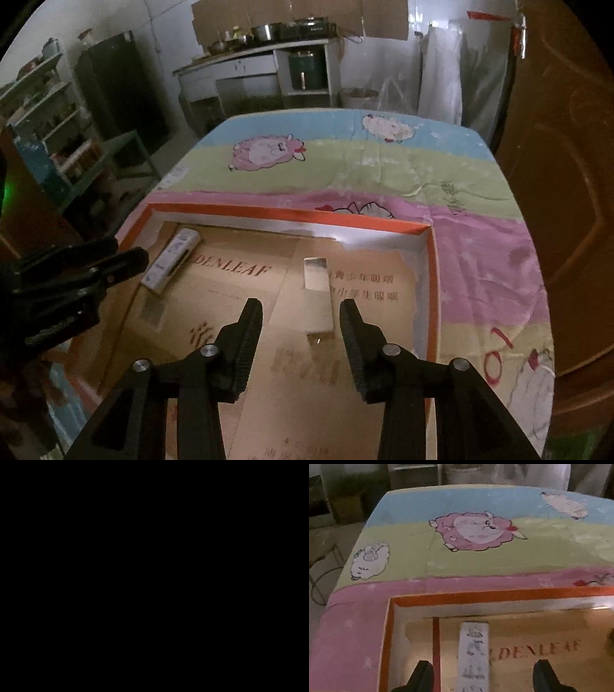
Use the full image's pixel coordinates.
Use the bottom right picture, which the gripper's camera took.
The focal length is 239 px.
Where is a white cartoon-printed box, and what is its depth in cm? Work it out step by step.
Position in the image: (473, 655)
Opposite edges: (457, 665), (490, 665)
Apparent size = 490 - 457 = 33 px
Real size ≈ 2.5 cm
Depth = focal length · real size / apparent size = 239 · 2.5 / 33 = 18.1 cm
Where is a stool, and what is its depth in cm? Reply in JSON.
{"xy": [317, 550], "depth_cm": 88.8}
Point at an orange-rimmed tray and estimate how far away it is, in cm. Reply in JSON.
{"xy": [527, 595], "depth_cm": 21.5}
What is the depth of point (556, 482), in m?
1.192
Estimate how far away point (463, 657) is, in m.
0.184
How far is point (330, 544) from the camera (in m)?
0.921
